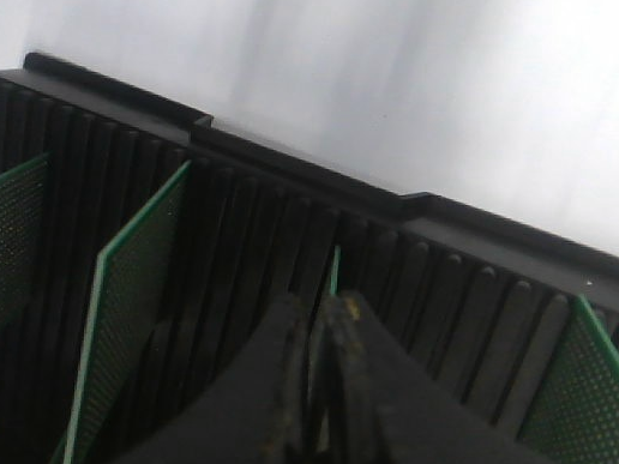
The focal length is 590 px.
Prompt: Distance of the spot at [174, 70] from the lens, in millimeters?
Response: 226 mm

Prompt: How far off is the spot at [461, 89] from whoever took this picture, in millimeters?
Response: 188 mm

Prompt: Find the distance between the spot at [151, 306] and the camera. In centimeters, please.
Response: 18.5 cm

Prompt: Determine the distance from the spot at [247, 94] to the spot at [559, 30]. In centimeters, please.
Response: 10.7 cm

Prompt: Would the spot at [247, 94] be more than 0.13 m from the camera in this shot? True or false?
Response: true

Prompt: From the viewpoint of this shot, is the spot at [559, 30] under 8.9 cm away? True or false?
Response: false

